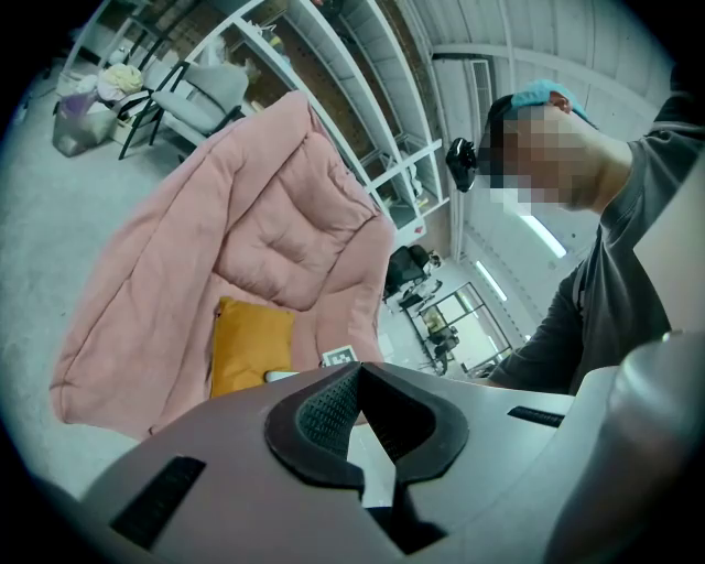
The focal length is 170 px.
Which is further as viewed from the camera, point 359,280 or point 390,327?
point 390,327

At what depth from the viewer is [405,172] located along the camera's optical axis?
1.69 m

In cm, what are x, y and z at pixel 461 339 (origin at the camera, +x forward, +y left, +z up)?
(457.2, -331.1, -191.5)

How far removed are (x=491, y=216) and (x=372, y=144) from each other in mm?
2599

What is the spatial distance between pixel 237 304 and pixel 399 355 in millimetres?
5082

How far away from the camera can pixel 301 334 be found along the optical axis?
0.47 m

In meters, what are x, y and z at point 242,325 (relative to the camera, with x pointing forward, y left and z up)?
(0.311, 0.242, -0.100)

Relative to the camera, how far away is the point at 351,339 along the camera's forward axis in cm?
46.5

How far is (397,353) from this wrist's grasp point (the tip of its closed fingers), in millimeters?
5201

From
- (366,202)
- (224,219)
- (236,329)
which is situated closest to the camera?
(224,219)

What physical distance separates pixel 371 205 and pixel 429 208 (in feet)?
7.01

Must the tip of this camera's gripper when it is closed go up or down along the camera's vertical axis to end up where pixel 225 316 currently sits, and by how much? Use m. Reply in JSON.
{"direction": "down", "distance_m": 0.028}

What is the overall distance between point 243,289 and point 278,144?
1.232 ft

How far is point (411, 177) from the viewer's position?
1.83 m

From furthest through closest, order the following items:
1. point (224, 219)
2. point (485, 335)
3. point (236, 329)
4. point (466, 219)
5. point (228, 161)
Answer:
point (485, 335) → point (466, 219) → point (236, 329) → point (224, 219) → point (228, 161)

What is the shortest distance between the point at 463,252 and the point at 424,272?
3.75 meters

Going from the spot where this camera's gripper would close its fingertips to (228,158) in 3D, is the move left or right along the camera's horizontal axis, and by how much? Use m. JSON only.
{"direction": "left", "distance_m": 0.235}

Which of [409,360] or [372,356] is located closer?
[372,356]

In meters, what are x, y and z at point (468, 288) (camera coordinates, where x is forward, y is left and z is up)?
(4.894, -3.731, -0.294)

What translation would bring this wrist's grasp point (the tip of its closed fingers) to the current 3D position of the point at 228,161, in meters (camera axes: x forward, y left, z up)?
(0.107, 0.236, 0.265)

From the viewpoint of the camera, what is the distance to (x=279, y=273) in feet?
1.56

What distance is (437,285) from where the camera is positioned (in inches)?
187.81

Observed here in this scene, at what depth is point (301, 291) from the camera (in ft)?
1.74

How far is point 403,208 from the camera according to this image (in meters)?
2.58

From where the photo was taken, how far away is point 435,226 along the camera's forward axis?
12.398 feet

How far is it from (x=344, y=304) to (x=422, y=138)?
2063 mm

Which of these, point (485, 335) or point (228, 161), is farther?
point (485, 335)
